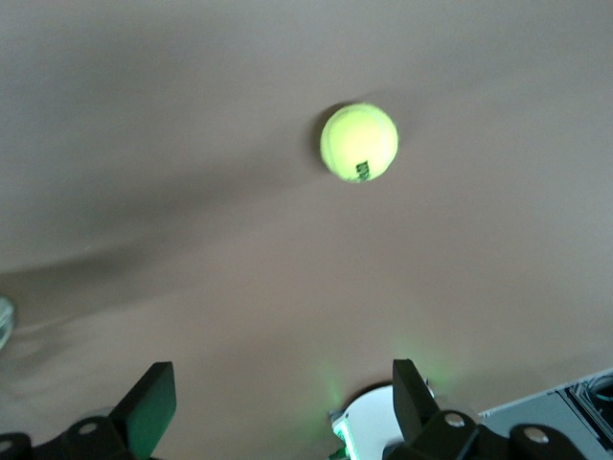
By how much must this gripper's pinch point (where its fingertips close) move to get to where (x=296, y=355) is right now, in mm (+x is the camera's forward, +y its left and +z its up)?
(373, 7, -119)

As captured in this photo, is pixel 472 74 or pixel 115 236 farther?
pixel 115 236

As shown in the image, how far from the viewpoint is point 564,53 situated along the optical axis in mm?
353

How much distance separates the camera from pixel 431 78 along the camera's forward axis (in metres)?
0.34

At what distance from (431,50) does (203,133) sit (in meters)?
0.22

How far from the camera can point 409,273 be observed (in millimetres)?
484

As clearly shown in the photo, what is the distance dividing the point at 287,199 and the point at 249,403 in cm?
37.0

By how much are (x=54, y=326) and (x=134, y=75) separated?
12.16 inches

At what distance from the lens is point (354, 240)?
0.43m

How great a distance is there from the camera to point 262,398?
582 millimetres

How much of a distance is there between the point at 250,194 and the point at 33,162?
0.625 ft

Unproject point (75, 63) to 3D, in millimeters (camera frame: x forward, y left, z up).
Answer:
(283, 180, 130)

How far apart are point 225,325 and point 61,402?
0.846 ft

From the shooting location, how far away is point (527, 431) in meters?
0.10

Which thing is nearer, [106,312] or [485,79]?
[485,79]

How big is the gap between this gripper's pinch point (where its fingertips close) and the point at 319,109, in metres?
0.25

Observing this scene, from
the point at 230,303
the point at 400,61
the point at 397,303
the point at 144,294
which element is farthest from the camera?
the point at 397,303

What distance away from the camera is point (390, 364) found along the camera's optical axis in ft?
1.96

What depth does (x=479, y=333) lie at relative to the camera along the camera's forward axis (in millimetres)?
593

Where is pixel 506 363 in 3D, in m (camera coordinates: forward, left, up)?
(0.666, -0.358, -0.240)

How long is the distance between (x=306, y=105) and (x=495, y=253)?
331mm

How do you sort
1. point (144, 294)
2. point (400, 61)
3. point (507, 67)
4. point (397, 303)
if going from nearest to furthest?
point (400, 61) < point (507, 67) < point (144, 294) < point (397, 303)

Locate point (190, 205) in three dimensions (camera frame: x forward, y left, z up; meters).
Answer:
(0.370, 0.119, 0.026)

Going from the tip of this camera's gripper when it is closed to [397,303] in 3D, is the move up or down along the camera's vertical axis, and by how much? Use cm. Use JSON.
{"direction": "down", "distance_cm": 4.0}

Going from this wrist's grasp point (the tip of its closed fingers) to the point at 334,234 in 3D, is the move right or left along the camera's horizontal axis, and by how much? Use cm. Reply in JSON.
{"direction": "right", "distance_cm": 4.1}

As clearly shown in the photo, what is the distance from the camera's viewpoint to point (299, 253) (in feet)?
1.41

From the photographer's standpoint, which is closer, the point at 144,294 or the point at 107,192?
the point at 107,192
